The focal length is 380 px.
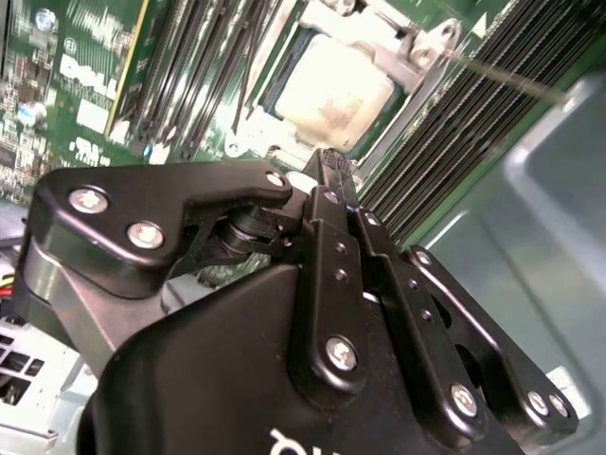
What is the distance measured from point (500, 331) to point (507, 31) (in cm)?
12.5

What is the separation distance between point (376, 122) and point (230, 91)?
69mm

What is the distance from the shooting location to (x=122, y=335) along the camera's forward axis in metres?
0.066

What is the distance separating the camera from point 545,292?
140 mm

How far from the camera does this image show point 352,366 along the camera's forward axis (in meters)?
0.066

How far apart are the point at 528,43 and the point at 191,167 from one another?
0.496 ft

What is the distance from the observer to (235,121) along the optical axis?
0.581ft

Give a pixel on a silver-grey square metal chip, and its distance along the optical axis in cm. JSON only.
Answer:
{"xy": [337, 90], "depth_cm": 16.4}

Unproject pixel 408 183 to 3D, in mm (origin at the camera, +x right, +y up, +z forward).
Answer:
(56, 22, 197)

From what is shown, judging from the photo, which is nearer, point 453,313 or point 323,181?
point 453,313

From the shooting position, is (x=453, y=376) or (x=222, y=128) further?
(x=222, y=128)

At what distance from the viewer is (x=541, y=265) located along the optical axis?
14.6cm

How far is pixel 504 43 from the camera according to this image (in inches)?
6.21

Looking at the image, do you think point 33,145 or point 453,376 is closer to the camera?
point 453,376

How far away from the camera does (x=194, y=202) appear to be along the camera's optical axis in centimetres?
8.9

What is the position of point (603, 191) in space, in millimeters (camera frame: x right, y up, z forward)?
(114, 13, 139)

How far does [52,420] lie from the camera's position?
0.192m

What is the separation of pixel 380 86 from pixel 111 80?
0.122m
